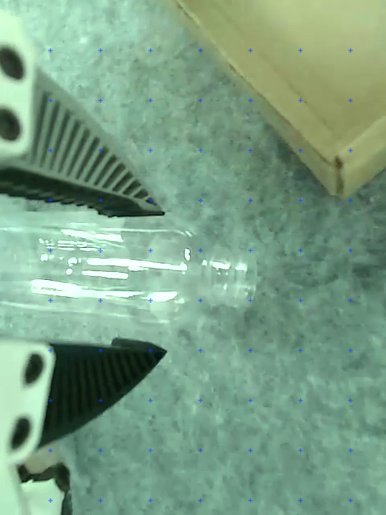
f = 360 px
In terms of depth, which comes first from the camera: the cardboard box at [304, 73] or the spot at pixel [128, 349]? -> spot at pixel [128, 349]
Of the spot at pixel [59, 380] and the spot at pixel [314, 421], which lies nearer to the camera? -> spot at pixel [59, 380]
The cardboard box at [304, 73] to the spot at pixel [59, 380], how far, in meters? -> 0.132
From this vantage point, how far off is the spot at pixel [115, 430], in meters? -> 0.151
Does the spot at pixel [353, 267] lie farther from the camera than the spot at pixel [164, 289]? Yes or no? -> no
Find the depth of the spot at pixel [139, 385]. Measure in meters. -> 0.150
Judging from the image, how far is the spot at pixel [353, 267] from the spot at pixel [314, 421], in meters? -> 0.052
